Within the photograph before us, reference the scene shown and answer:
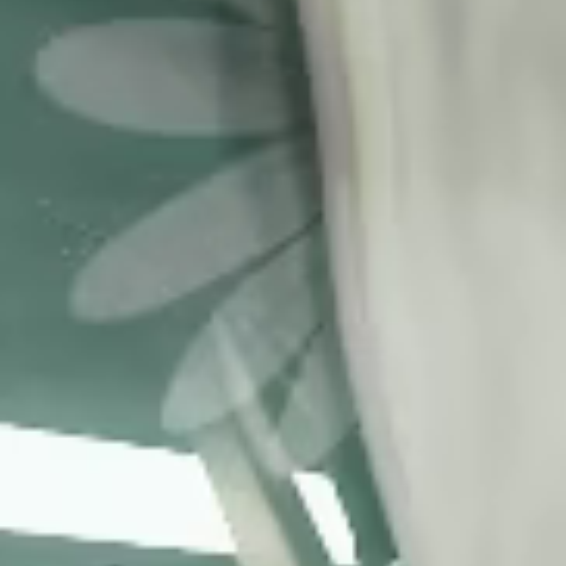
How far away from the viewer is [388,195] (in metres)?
0.20

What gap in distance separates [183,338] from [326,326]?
22 millimetres

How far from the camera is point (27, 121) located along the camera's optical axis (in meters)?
0.17

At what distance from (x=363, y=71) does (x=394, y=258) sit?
0.03m

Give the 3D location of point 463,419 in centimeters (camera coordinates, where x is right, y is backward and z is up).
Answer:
(2.8, -22.8, -2.1)

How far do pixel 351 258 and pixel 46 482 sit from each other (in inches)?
1.97

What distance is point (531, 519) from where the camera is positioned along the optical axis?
247 millimetres

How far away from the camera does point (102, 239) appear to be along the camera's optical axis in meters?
0.18

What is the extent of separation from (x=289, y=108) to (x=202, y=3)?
19 mm

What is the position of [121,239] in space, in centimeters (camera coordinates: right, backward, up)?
(-2.0, -18.4, 0.5)

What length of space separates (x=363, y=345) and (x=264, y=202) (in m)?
0.03

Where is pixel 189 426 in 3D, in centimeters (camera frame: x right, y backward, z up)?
(-1.3, -20.2, -1.9)

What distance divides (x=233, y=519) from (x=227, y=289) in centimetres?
3.9

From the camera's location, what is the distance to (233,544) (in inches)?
8.52

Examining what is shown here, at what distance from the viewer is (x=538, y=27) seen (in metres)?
0.20

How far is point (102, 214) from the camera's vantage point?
0.592 ft

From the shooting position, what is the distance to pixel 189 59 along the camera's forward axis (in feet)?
0.58

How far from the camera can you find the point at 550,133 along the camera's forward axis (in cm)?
21.0
